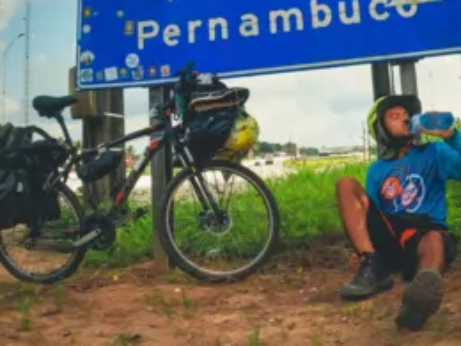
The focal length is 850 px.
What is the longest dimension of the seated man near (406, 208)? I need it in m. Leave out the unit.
1.15
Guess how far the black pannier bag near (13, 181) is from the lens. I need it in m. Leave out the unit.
4.89
